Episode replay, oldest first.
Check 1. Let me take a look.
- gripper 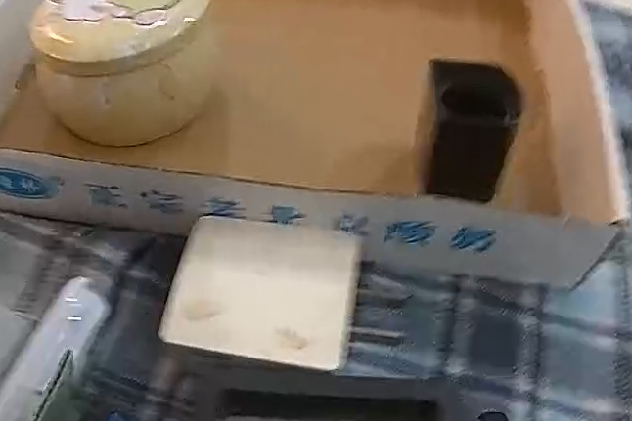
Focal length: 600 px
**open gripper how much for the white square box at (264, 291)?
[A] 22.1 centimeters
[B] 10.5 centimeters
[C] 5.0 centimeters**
C

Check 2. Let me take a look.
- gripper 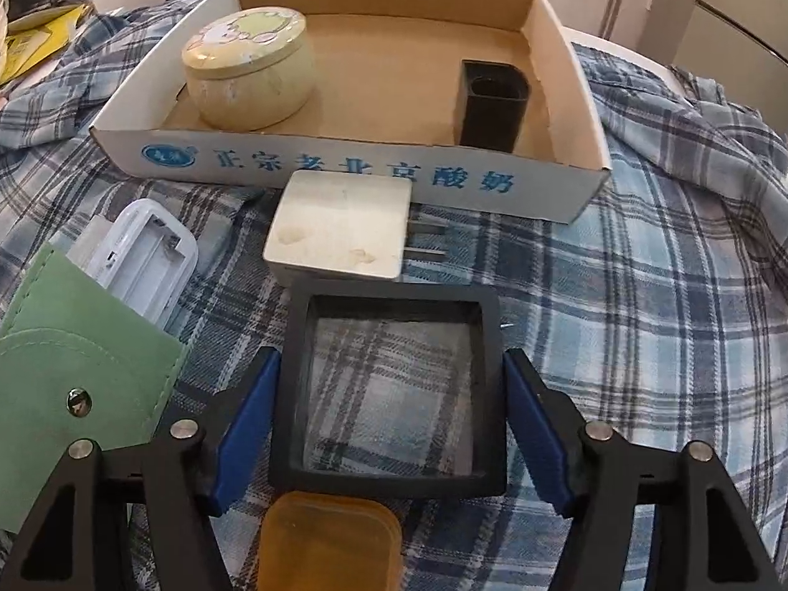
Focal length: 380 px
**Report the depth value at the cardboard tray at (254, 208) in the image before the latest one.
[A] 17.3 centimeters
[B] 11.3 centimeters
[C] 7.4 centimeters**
A

